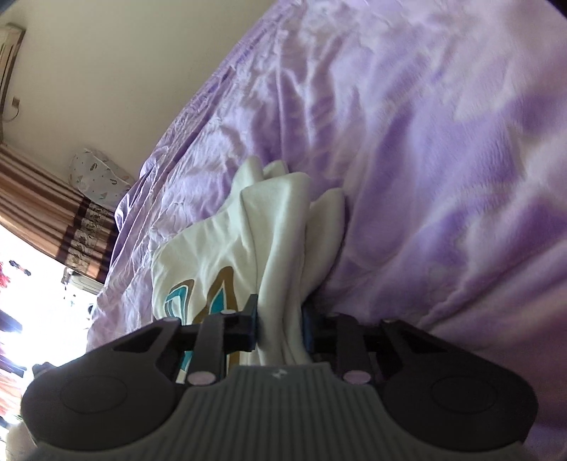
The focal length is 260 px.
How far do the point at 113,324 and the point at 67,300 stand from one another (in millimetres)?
2029

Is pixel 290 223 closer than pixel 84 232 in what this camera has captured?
Yes

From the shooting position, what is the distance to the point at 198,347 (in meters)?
0.070

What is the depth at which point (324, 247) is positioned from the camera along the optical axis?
0.417 feet

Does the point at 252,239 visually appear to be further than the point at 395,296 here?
Yes

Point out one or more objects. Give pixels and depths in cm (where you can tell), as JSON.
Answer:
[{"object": "bedspread", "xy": [425, 160], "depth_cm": 9.6}, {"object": "striped curtain", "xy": [46, 213]}]

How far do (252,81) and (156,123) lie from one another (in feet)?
4.969

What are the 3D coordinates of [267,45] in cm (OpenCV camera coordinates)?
(-3.0, -44.6, 49.7)

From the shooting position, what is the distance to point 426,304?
0.273 feet

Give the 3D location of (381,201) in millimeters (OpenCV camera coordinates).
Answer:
(49, -18, 122)

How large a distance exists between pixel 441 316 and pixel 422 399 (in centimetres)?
3.9

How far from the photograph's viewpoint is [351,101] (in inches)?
7.11

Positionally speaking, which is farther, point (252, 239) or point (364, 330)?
point (252, 239)

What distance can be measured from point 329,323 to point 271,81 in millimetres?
328

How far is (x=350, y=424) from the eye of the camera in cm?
4.1

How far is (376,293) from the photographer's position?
0.110 meters

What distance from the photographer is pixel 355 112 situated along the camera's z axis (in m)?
0.172

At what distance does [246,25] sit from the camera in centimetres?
119.9
